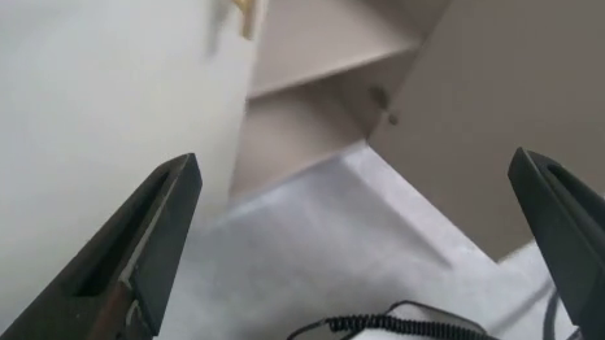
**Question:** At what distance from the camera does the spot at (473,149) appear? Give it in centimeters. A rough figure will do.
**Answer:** 79 centimeters from the camera.

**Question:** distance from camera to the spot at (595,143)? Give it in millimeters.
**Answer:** About 614 millimeters from the camera.

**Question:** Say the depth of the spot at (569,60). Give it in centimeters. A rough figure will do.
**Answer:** Looks like 59 centimeters.

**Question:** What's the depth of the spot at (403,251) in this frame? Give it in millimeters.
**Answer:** Maybe 982 millimeters.

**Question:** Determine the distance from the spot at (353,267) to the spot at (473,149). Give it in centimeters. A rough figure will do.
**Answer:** 36 centimeters or so.

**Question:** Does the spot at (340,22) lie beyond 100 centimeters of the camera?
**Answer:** No.

